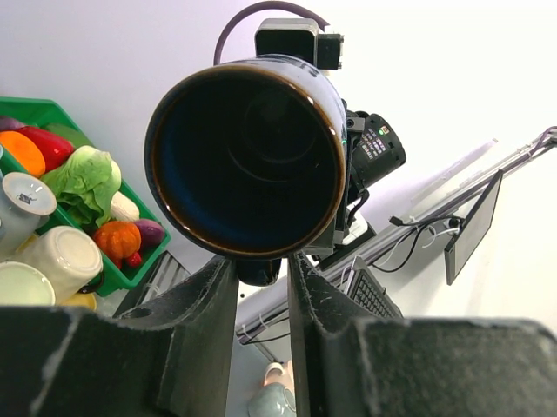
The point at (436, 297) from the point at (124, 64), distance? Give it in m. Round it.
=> ~0.98 m
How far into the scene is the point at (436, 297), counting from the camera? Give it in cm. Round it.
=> 97 cm, roughly.
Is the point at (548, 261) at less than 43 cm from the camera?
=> no
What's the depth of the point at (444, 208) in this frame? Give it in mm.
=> Close to 813 mm.
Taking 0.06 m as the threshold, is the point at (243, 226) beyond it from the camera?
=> yes
